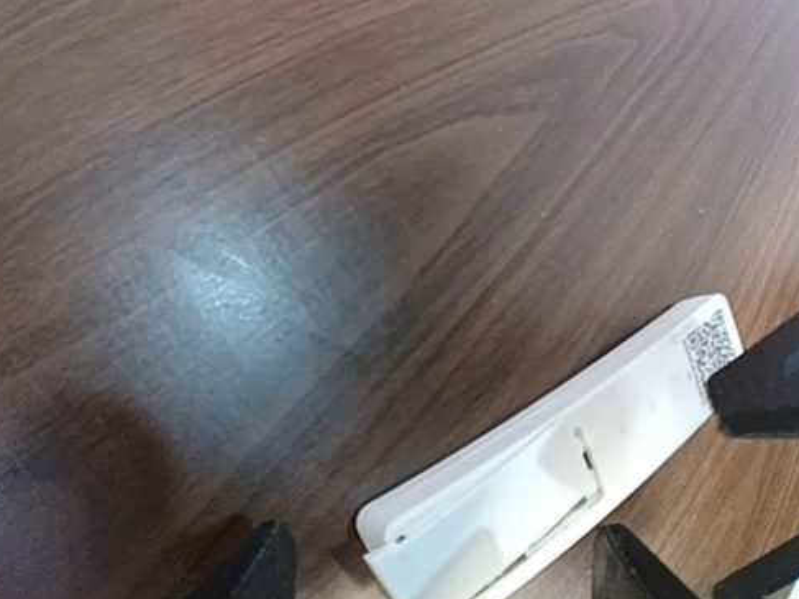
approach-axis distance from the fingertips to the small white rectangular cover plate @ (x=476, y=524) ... 0.02 m
